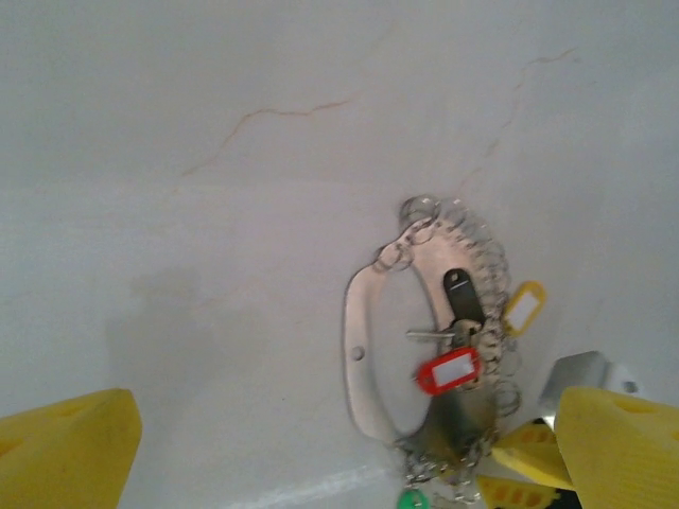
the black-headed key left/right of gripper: right
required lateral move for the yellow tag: right
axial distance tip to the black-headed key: 18.0 centimeters
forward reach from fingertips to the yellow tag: 20.2 centimeters
